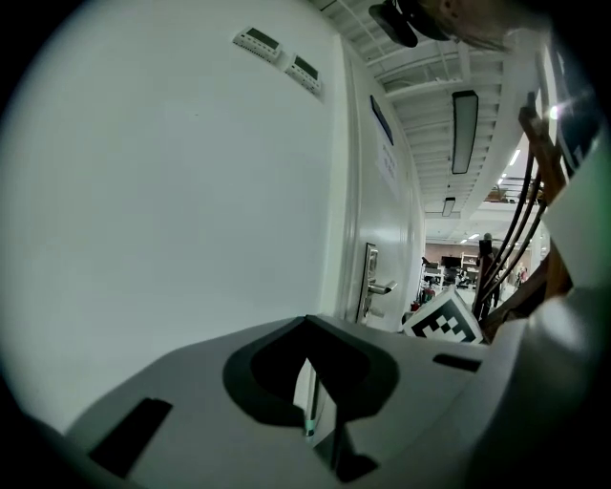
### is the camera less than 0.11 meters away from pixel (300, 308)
no

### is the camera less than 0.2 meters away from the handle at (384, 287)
no

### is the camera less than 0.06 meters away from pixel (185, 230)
no

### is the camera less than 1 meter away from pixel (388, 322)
yes

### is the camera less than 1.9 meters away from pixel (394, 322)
yes

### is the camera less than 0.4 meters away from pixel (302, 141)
yes

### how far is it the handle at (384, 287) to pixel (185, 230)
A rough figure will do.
about 0.45 meters

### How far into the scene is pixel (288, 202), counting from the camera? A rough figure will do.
about 0.20 meters

